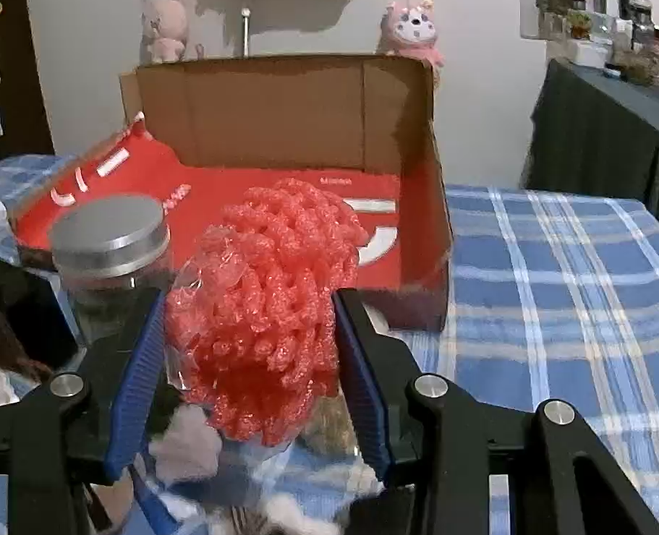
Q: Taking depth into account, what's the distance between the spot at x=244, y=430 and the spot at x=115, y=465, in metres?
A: ~0.048 metres
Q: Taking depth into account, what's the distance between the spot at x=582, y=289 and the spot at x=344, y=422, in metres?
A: ~0.241 metres
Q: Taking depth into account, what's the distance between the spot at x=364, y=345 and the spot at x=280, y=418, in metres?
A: ~0.034 metres
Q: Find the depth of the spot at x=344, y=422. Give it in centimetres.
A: ~21.5 centimetres
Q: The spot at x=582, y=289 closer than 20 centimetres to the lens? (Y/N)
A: N
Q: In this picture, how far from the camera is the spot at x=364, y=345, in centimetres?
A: ~9.3 centimetres
